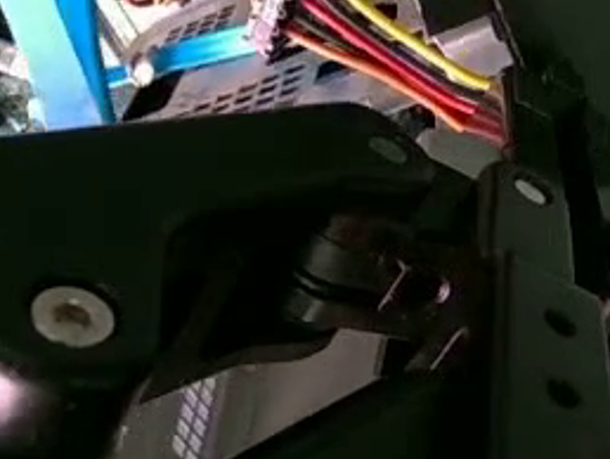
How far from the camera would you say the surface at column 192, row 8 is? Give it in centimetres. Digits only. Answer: 32.4
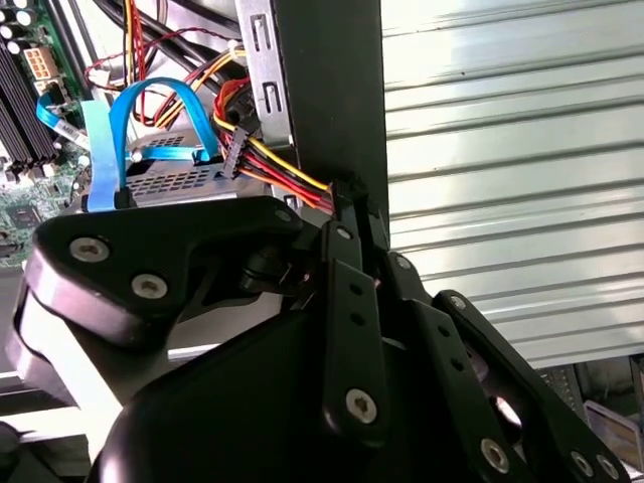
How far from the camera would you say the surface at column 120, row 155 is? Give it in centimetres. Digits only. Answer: 12.6
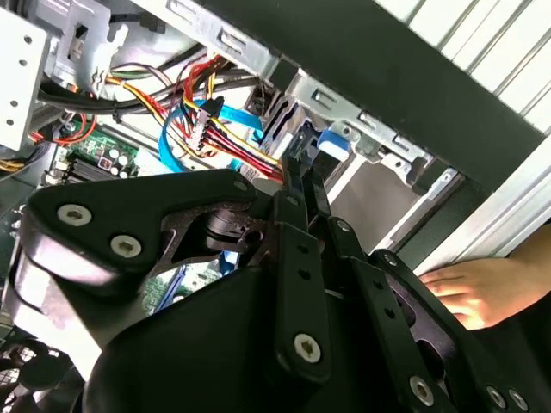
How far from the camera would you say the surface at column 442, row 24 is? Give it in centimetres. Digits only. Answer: 29.6
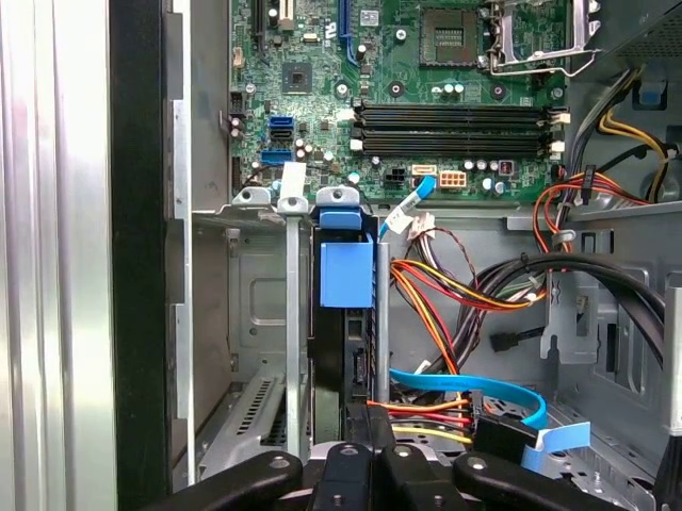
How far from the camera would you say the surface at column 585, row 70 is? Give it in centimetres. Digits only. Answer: 29.8
